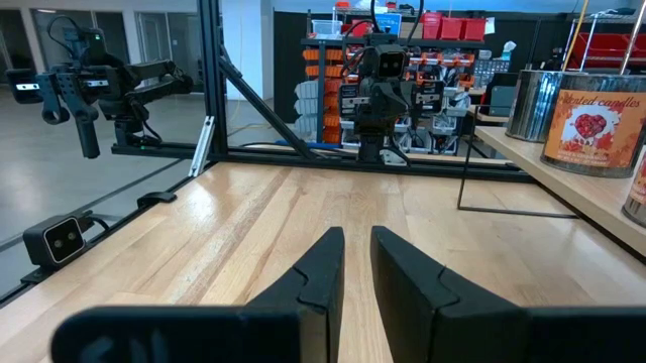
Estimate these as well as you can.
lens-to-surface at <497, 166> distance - 30.0 inches.
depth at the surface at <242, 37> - 187.9 inches.
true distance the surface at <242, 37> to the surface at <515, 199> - 194.4 inches.
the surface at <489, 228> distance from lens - 20.3 inches.
